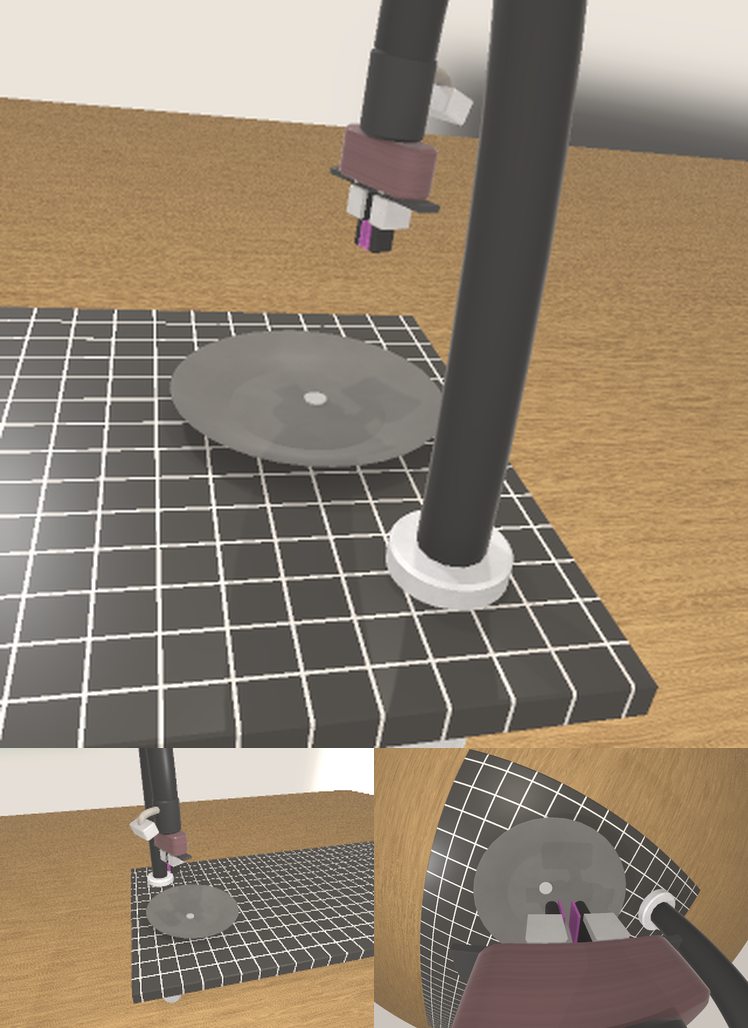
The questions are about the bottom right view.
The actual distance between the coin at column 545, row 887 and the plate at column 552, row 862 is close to 4.3 cm.
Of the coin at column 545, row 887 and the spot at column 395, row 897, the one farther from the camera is the spot at column 395, row 897.
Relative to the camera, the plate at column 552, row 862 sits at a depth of 26.3 cm.
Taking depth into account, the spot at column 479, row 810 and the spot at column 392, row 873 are 115.7 cm apart.
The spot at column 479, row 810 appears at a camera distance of 21.9 cm.
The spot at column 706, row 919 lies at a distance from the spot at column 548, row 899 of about 187.6 cm.
